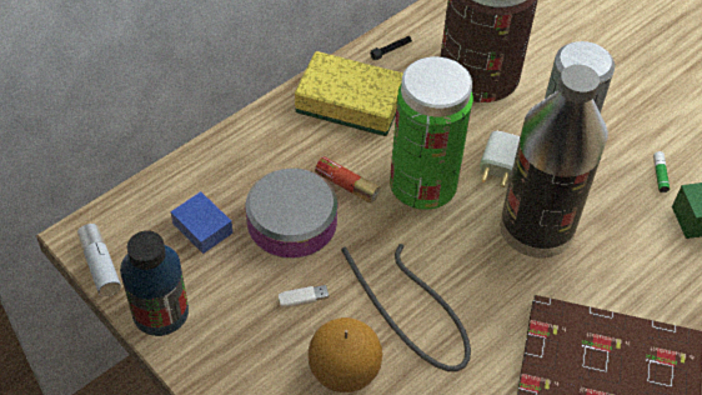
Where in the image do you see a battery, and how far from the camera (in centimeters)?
[99, 260], 92.7 centimeters

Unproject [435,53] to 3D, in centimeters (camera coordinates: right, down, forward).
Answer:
(9.0, -15.5, 112.7)

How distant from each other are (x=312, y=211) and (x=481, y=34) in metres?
0.238

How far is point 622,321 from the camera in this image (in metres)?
0.916

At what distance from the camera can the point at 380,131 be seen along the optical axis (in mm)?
1050

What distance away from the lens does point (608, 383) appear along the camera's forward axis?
87.9 cm

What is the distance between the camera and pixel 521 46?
3.385 ft

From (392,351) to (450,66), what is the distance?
25.2 cm

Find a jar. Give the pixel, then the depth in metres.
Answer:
[491,16], 0.984 metres

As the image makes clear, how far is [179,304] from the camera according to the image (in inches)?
34.91

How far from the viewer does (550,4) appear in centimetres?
117.8

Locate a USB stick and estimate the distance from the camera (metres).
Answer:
[302, 296], 0.926 metres

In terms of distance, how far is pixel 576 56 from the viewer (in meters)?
0.939

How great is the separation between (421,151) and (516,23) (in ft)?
0.560

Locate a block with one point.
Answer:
(201,223)

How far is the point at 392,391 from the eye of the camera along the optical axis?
880 millimetres

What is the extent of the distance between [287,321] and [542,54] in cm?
42.7

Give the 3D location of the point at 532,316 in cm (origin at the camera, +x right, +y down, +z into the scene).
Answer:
(15.9, 10.4, 91.6)
